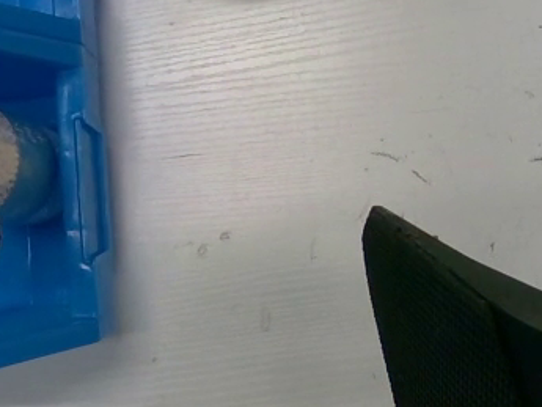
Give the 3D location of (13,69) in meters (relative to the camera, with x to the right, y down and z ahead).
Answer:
(-0.130, -0.067, 0.295)

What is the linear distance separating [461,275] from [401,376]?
33mm

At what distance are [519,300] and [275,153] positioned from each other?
0.886 feet

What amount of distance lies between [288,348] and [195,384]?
5.7 cm

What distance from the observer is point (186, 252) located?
0.36 metres

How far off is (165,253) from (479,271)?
268mm

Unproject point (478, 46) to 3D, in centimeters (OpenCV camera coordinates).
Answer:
(11.9, -9.1, 36.1)

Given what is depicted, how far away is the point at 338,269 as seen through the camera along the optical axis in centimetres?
35.8

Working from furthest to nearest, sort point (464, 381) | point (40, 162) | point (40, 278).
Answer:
point (40, 278) > point (40, 162) > point (464, 381)

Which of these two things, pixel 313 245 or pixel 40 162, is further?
pixel 313 245

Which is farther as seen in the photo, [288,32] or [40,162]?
[288,32]

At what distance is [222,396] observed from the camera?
1.168ft

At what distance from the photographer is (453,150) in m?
0.36

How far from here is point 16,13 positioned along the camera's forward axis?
0.27 metres

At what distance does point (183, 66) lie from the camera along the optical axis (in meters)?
0.36

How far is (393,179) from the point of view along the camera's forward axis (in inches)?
14.14

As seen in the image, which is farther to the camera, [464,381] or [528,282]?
[528,282]

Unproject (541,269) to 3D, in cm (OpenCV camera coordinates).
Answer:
(14.7, 3.5, 35.7)

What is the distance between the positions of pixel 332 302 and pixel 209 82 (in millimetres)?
145

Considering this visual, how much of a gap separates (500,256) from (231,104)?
6.81 inches

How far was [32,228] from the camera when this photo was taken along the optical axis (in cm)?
35.7

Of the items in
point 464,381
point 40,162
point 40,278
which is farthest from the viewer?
point 40,278

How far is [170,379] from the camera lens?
0.36 m
